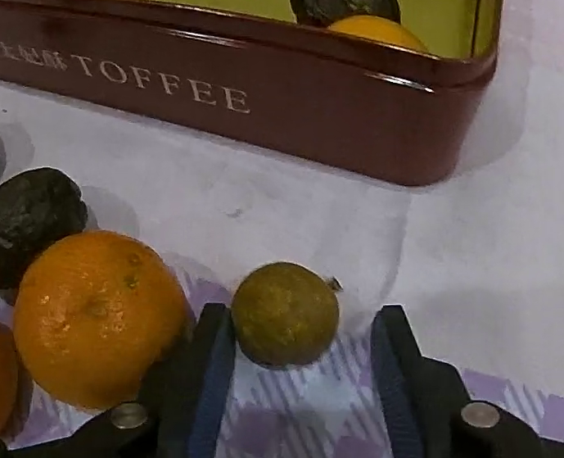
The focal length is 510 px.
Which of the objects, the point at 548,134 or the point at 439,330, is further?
the point at 548,134

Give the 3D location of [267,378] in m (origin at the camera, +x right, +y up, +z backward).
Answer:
(-0.004, -0.038, -0.125)

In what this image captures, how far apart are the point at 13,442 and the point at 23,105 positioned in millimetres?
117

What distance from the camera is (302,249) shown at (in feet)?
0.46

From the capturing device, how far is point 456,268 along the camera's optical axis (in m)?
0.14

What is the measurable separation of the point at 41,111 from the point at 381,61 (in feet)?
0.40

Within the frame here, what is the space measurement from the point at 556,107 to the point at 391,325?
11.1cm

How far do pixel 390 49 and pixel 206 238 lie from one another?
7.2 centimetres

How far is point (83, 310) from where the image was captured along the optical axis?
101 millimetres

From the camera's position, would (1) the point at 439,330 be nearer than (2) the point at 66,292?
No

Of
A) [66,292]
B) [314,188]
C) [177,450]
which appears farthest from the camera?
[314,188]

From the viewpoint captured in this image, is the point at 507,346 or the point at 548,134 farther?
the point at 548,134

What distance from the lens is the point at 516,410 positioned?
0.386 ft

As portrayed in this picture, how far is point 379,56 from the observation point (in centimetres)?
10.8

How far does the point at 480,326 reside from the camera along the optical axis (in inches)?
5.06

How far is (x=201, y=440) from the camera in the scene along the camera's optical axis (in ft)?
0.27

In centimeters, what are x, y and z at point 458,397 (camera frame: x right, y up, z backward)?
(3.2, -3.1, -8.5)

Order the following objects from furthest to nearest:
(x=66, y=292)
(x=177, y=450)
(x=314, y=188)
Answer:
(x=314, y=188)
(x=66, y=292)
(x=177, y=450)

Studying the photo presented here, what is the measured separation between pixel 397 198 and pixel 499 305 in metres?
0.04

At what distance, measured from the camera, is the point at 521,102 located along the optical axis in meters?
0.16

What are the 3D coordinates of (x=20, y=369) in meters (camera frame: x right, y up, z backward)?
(-0.074, -0.040, -0.125)

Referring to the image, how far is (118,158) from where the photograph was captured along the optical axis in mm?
154
